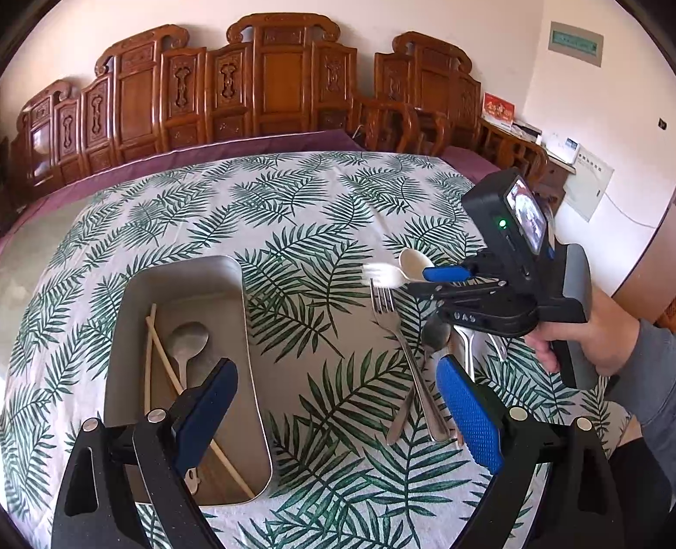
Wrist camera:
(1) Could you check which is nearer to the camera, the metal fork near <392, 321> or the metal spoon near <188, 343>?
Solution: the metal spoon
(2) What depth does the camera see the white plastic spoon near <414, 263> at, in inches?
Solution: about 12.2 inches
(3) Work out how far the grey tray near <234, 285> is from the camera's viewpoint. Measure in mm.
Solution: about 258 millimetres
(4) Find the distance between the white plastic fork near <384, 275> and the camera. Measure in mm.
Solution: about 303 millimetres
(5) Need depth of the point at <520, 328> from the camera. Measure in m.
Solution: about 0.148 metres
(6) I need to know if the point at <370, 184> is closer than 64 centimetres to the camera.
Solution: yes
